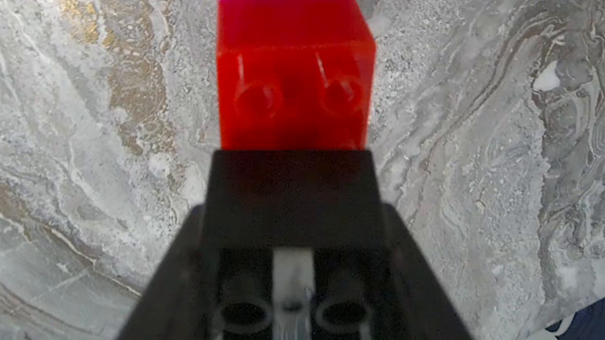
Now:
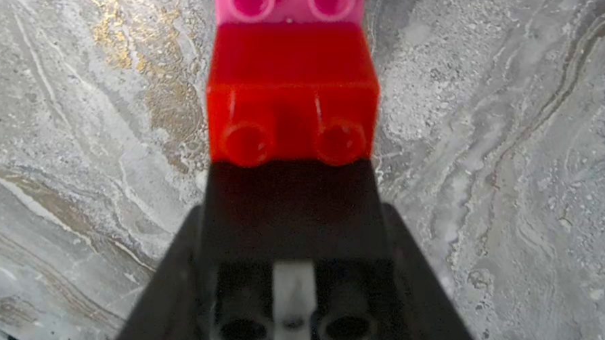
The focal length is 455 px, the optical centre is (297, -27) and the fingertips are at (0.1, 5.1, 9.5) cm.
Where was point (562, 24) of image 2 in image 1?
[499, 24]
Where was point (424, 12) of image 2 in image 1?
[387, 6]
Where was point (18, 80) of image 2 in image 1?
out of view
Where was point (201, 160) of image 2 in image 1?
[157, 142]
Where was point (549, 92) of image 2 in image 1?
[481, 85]
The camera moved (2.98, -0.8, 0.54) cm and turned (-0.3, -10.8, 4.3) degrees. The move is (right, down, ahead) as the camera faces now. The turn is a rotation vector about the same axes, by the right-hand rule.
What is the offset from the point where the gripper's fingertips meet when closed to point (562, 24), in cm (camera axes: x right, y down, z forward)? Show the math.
In image 1: (499, 24)
Lens distortion: small
With the camera's turn undone = (499, 24) rotated by (0.3, 10.8, -4.3) degrees = (616, 7)
Parallax in x = 616 - 562 = 54 px
Pixels from centre = 616 - 297 = 319 px
Depth = (focal length * move right - pixels from centre * move ahead) / parallax = (455 * 2.98 - 319 * 0.54) / 54 = (1355.9 - 172.26) / 54 = 1183.64 / 54 = 21.9 cm
Right of the camera ≈ 12.8 cm
Down from the camera ≈ 2.3 cm
From the fingertips = (right, down, depth) - fingertips = (12.8, 2.3, 21.9) - (0.1, 5.1, 9.5) = (12.7, -2.8, 12.4) cm
Between the fingers? no
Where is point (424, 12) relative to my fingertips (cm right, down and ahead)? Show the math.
In image 1: (387, 6)
Lens distortion: small
With the camera's turn undone = (387, 6) rotated by (0.3, 10.8, -4.3) degrees = (483, -5)
Parallax in x = 483 - 424 = 59 px
Pixels from centre = 483 - 297 = 186 px
Depth = (focal length * move right - pixels from centre * move ahead) / parallax = (455 * 2.98 - 186 * 0.54) / 59 = (1355.9 - 100.44) / 59 = 1255.46 / 59 = 21.3 cm
Right of the camera = (x - centre x) * depth / focal length = (424 - 297) * 21.3 / 455 = 5.9 cm
Down from the camera = (y - centre y) * depth / focal length = (12 - (-27)) * 21.3 / 455 = 1.8 cm
From the fingertips = (right, down, depth) - fingertips = (5.9, 1.8, 21.3) - (0.1, 5.1, 9.5) = (5.8, -3.3, 11.8) cm
Between the fingers? no
